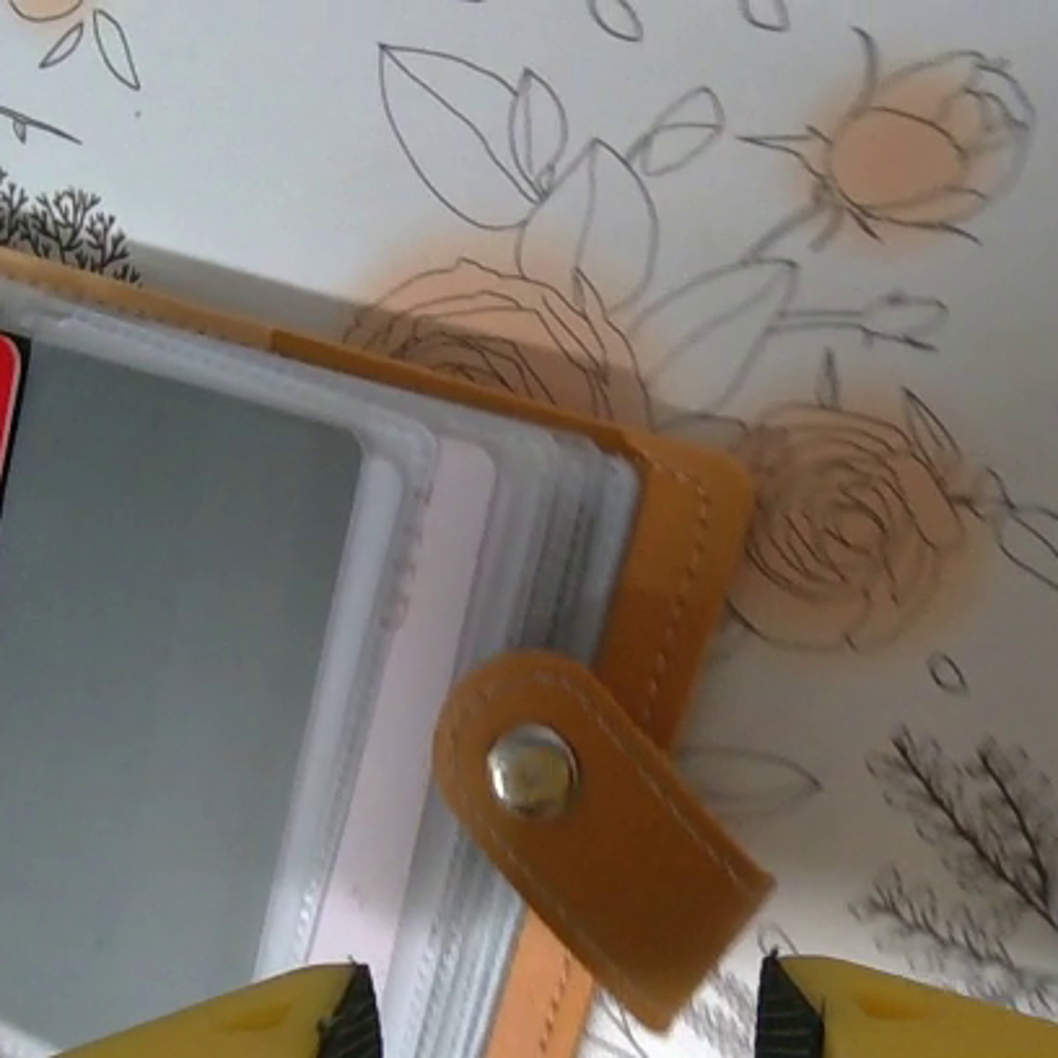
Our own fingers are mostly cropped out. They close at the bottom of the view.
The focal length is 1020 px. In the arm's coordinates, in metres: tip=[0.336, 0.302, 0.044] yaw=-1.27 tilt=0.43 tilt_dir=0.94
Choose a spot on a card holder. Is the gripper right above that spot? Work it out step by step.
Card holder: pixel (587, 659)
Spot straight below the gripper: (596, 959)
Gap right in the picture ≈ -0.003 m
Gap up in the picture ≈ 0.030 m
Picture right, in the arm's axes = (cos(yaw), sin(yaw)) = (cos(-1.27), sin(-1.27)) = (0.296, -0.955)
Picture up, in the arm's axes = (-sin(yaw), cos(yaw)) = (0.955, 0.296)
Move = gap right * picture right + gap up * picture up = -0.003 * (0.296, -0.955) + 0.030 * (0.955, 0.296) = (0.028, 0.012) m
Goal = tip + move = (0.336, 0.302) + (0.028, 0.012) = (0.364, 0.314) m
Length of the move = sqrt(0.028^2 + 0.012^2) = 0.030 m
Lined up (within 0.02 m)? 0.030 >= 0.02, so no
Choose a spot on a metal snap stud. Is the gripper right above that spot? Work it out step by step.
Metal snap stud: pixel (530, 763)
Spot straight below the gripper: (596, 959)
Gap right in the picture ≈ -0.006 m
Gap up in the picture ≈ 0.022 m
Picture right, in the arm's axes = (cos(yaw), sin(yaw)) = (cos(-1.27), sin(-1.27)) = (0.296, -0.955)
Picture up, in the arm's axes = (-sin(yaw), cos(yaw)) = (0.955, 0.296)
Move = gap right * picture right + gap up * picture up = -0.006 * (0.296, -0.955) + 0.022 * (0.955, 0.296) = (0.019, 0.012) m
Goal = tip + move = (0.336, 0.302) + (0.019, 0.012) = (0.355, 0.314) m
Length of the move = sqrt(0.019^2 + 0.012^2) = 0.022 m
Lined up (within 0.02 m)? 0.022 >= 0.02, so no
